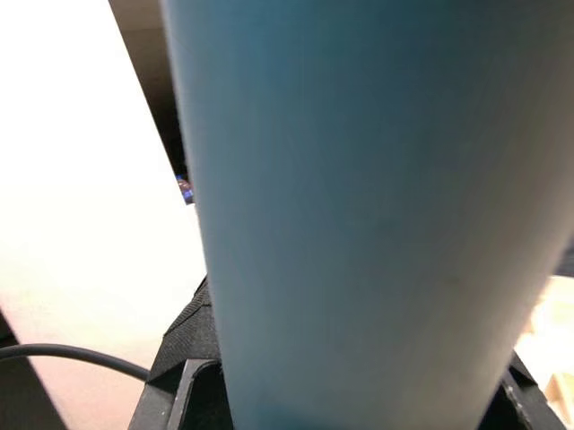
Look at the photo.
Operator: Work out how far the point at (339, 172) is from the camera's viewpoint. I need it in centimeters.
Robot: 6.2 cm
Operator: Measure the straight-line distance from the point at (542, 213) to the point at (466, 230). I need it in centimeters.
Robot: 1.5 cm
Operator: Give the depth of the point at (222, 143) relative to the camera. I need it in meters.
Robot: 0.072 m
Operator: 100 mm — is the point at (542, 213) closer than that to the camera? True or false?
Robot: True
